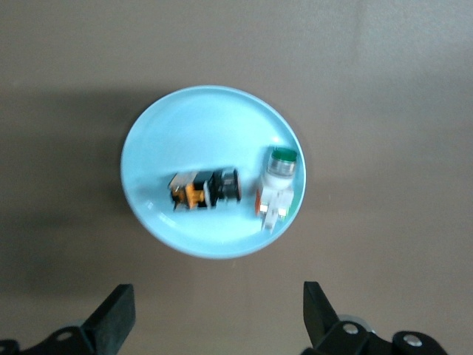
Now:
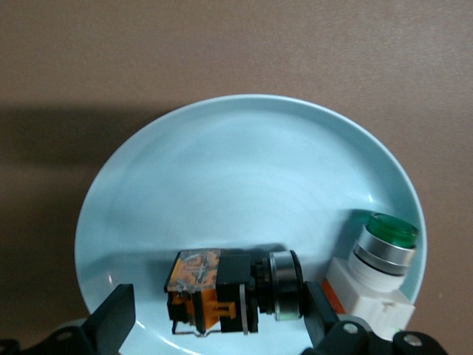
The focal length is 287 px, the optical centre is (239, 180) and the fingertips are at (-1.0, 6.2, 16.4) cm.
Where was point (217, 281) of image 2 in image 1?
[193, 180]
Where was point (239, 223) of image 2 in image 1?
[207, 156]
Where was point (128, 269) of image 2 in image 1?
[148, 182]
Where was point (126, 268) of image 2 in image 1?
[147, 181]
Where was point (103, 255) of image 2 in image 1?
[135, 175]
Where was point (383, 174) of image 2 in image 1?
[279, 126]
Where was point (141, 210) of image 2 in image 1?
[153, 150]
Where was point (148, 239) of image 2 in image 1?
[158, 165]
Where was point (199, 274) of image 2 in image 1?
[186, 180]
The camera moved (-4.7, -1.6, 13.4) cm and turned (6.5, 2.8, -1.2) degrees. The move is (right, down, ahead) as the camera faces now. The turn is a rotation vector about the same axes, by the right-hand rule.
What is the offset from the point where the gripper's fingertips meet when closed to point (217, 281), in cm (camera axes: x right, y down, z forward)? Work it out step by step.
Match in image 1: (193, 180)
Lens distortion: small
Corrected for the turn = (193, 180) rotated by (-6.5, -2.8, 1.2) degrees = (178, 212)
Disparity in y = 212 - 281 = -69 px
Pixels from centre = 212 - 180 = 32 px
Depth = (focal length * move down - pixels from centre * move ahead) / disparity = (287 * (-1.6) - 32 * 13.4) / (-69) = (-459.2 - 428.8) / (-69) = -888 / (-69) = 12.9 cm
Right of the camera = (x - centre x) * depth / focal length = (217 - 239) * 12.9 / 287 = -1.0 cm
Down from the camera = (y - centre y) * depth / focal length = (281 - 180) * 12.9 / 287 = 4.5 cm
From the fingertips = (right, down, depth) - fingertips = (-1.0, 4.5, 12.9) - (-1.0, 6.2, 16.4) = (0.0, -1.7, -3.5) cm
Is that point where the fingertips would close? no
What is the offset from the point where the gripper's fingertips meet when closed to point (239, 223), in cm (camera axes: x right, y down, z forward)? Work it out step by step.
Match in image 1: (207, 156)
Lens distortion: small
Corrected for the turn = (207, 156) rotated by (-6.5, -2.8, 1.2) degrees = (193, 188)
Disparity in x = 193 - 239 = -46 px
Pixels from centre = 193 - 239 = -46 px
Depth = (focal length * move right - pixels from centre * move ahead) / disparity = (287 * (-4.7) - (-46) * 13.4) / (-46) = (-1348.9 - (-616.4)) / (-46) = -732.5 / (-46) = 15.9 cm
Right of the camera = (x - centre x) * depth / focal length = (239 - 239) * 15.9 / 287 = 0.0 cm
Down from the camera = (y - centre y) * depth / focal length = (223 - 180) * 15.9 / 287 = 2.4 cm
From the fingertips = (right, down, depth) - fingertips = (0.0, 2.4, 15.9) - (-1.0, 6.2, 16.4) = (1.0, -3.8, -0.5) cm
Is that point where the fingertips would close? no
